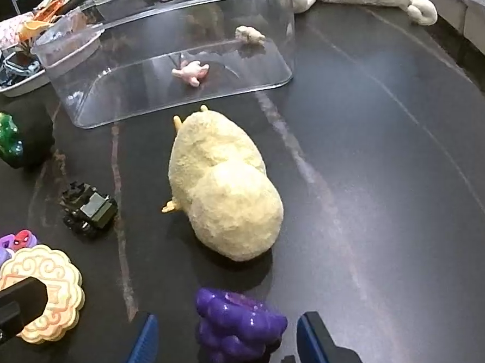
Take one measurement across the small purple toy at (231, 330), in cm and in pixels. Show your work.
Real size ~ 3.4 cm
Endpoints: (198, 325), (279, 339)
Size in pixels = sqrt((279 - 198)**2 + (339 - 325)**2) = 82 px
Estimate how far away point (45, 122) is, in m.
0.26
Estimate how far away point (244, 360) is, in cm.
13.2
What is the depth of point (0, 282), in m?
0.16
